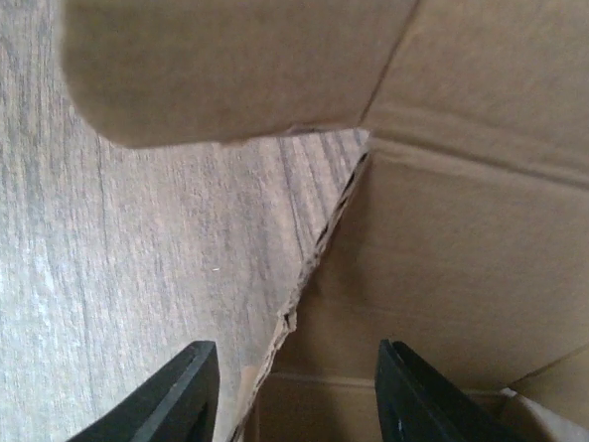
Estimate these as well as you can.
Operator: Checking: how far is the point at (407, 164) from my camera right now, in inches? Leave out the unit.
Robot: 3
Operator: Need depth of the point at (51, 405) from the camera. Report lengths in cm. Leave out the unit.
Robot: 15
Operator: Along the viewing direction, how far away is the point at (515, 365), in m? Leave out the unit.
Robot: 0.13
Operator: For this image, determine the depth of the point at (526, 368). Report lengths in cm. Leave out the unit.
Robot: 14
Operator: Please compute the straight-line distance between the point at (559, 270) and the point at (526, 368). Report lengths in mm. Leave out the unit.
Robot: 63
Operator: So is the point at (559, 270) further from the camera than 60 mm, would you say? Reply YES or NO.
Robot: YES.
